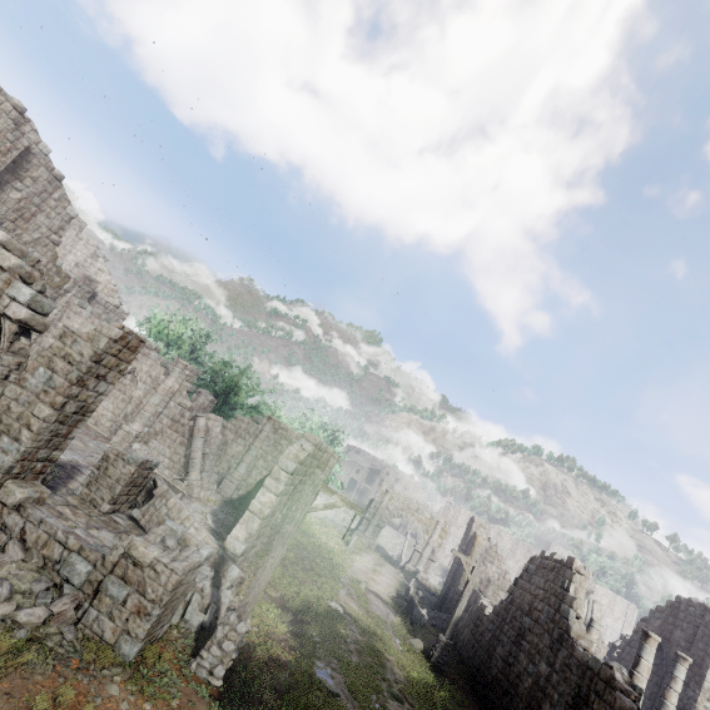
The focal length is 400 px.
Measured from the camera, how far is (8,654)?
6246mm

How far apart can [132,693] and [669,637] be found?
28.0 meters

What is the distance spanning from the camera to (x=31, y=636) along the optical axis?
7076 mm

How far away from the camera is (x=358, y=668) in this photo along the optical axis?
12919mm

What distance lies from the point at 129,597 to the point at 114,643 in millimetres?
802

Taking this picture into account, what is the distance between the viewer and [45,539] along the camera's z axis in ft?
28.4

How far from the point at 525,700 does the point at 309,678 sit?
29.4ft

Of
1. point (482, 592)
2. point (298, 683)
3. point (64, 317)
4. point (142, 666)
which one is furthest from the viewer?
point (482, 592)

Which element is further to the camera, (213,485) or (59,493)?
(213,485)

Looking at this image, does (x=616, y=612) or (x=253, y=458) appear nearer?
(x=253, y=458)

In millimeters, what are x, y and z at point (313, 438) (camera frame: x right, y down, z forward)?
(-1914, 3877, 18347)

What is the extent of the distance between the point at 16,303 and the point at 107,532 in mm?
7179

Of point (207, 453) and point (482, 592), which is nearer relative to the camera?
point (207, 453)

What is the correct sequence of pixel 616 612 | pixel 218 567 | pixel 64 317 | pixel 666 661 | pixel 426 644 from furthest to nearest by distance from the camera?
1. pixel 616 612
2. pixel 64 317
3. pixel 666 661
4. pixel 426 644
5. pixel 218 567

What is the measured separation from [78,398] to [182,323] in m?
33.7

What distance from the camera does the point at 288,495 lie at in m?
17.8

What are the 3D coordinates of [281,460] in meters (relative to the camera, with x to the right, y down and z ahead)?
(-2.96, 4.22, 15.91)

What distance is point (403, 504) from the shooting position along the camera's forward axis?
4014cm

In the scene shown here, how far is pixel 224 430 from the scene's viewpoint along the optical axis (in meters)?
28.4

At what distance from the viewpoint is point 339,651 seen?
13.4 meters

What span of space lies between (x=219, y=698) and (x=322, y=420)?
88.3 ft

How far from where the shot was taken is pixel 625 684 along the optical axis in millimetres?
11314

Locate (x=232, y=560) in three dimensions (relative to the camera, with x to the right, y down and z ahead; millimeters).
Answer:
(-4245, 7103, 13724)
